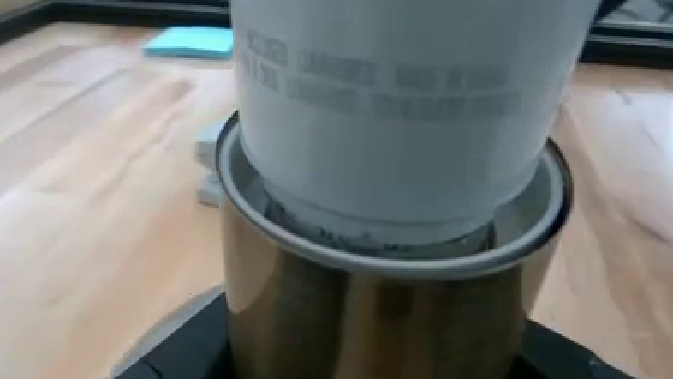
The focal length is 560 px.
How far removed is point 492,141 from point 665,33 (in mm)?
565

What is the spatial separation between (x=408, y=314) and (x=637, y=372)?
171mm

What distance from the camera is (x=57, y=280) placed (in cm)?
21.4

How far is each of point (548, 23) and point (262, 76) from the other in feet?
0.087

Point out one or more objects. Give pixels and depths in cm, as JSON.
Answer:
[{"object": "lightbulb", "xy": [413, 66], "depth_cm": 4.9}, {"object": "socket", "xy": [379, 340], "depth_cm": 6.0}]

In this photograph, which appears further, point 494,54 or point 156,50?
point 156,50

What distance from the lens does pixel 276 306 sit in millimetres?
63

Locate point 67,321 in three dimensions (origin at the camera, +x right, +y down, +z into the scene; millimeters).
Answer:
(-98, 48, 194)

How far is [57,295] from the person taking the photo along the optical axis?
8.11 inches

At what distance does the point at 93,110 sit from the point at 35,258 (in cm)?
16.3

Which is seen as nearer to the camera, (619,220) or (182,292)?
(182,292)

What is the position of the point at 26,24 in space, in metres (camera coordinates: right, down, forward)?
(-0.290, -0.153, 0.510)

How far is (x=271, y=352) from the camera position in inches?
2.64

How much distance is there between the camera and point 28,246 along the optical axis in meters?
0.232

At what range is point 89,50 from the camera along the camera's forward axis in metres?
0.475

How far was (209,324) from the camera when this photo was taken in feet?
0.276

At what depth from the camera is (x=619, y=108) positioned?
415 millimetres

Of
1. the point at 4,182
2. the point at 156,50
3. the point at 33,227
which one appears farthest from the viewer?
the point at 156,50
